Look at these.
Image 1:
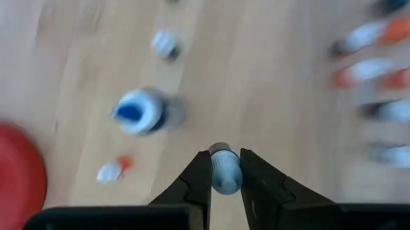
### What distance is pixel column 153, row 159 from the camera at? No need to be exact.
The distance between the camera and pixel column 153, row 159 comes out to 9 in.

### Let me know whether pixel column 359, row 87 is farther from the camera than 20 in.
no

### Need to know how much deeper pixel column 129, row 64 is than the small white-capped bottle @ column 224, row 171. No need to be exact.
Seen from the camera, pixel column 129, row 64 lies further off than the small white-capped bottle @ column 224, row 171 by about 6 in.

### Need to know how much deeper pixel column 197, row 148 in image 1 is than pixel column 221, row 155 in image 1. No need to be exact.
The distance from the camera to pixel column 197, row 148 in image 1 exceeds that to pixel column 221, row 155 in image 1 by 5 in.

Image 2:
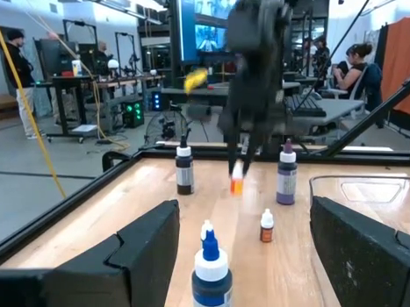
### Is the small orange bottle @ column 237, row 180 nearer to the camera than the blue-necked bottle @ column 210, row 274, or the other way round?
From the camera's viewpoint, the closer of the blue-necked bottle @ column 210, row 274 and the small orange bottle @ column 237, row 180 is the blue-necked bottle.

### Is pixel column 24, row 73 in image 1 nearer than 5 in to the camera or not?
no

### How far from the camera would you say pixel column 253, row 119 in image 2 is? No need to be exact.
The estimated depth of pixel column 253, row 119 in image 2 from the camera is 15 in.

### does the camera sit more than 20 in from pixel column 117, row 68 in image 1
no

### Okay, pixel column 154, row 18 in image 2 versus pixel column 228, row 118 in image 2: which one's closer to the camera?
Comparing how far pixel column 154, row 18 in image 2 and pixel column 228, row 118 in image 2 are from the camera, the nearer is pixel column 228, row 118 in image 2.

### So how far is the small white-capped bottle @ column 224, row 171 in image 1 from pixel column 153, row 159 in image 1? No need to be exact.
The 3D distance between the small white-capped bottle @ column 224, row 171 in image 1 and pixel column 153, row 159 in image 1 comes to 6 in.

